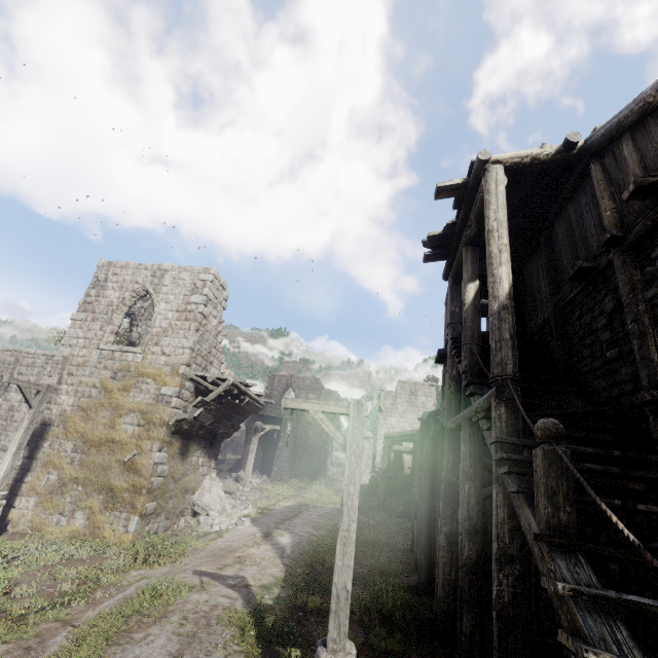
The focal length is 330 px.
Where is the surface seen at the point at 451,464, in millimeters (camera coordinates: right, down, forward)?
(3413, 3756, 9141)

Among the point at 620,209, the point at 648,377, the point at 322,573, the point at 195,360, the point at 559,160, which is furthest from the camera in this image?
the point at 195,360

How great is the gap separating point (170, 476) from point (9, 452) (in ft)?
17.0

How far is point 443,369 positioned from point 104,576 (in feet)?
39.5

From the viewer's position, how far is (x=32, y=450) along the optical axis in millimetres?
12742

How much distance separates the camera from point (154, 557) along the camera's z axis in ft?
32.0

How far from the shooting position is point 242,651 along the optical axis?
6.40 m

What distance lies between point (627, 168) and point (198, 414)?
1442 cm

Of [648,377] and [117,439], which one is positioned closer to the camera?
[648,377]

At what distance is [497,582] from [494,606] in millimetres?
313

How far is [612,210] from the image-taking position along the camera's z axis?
6.27 meters

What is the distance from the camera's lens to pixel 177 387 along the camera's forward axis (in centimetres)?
1333

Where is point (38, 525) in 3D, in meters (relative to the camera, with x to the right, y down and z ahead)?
(-10.26, 6.95, 11.62)

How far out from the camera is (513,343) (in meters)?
5.63

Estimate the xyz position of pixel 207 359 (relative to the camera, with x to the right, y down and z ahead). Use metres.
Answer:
(-5.78, 1.44, 15.62)

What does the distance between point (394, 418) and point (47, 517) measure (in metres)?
29.1

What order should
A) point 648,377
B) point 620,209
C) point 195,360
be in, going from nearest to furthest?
point 648,377 < point 620,209 < point 195,360

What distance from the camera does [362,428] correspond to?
5812 mm

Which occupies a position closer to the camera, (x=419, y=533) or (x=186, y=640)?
(x=186, y=640)

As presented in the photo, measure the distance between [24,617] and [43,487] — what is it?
7.03m

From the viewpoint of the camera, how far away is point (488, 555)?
12086 millimetres

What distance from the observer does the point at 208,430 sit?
1518 centimetres
